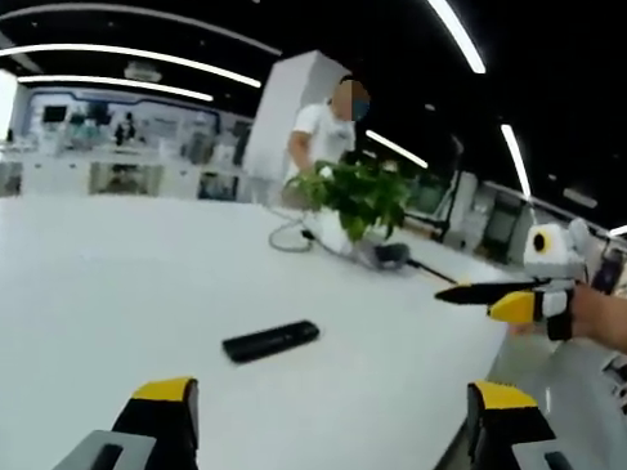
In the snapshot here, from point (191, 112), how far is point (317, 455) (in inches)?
179.01

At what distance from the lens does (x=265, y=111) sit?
2.852 m

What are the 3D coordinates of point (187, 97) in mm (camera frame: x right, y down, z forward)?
(-2162, -2315, 3841)

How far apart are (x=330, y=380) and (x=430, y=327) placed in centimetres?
27.9

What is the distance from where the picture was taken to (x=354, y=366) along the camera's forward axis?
33.7 cm

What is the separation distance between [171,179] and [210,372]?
2.403 m

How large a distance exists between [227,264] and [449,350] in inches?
18.57

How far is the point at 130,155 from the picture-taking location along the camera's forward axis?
1.947 m

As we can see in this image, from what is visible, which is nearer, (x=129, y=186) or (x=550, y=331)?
(x=550, y=331)

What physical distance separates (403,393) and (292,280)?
0.333 meters

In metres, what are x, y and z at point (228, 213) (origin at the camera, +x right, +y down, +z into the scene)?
(-0.320, -0.083, 0.994)

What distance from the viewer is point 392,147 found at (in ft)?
14.058

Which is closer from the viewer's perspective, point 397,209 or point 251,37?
point 397,209

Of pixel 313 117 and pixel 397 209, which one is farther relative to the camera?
pixel 313 117

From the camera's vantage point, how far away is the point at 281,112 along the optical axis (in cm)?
263.9

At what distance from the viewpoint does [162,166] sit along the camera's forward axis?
221.3 cm

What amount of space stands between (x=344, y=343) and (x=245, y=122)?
176.83 inches

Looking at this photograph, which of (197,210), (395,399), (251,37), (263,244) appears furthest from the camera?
(251,37)

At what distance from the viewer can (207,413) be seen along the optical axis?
8.28 inches

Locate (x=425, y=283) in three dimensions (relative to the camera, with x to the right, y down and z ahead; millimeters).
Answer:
(323, 141, 737)

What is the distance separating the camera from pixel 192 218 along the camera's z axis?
2.688ft

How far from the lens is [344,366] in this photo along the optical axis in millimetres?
333

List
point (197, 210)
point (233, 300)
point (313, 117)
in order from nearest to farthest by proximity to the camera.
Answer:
point (233, 300)
point (197, 210)
point (313, 117)
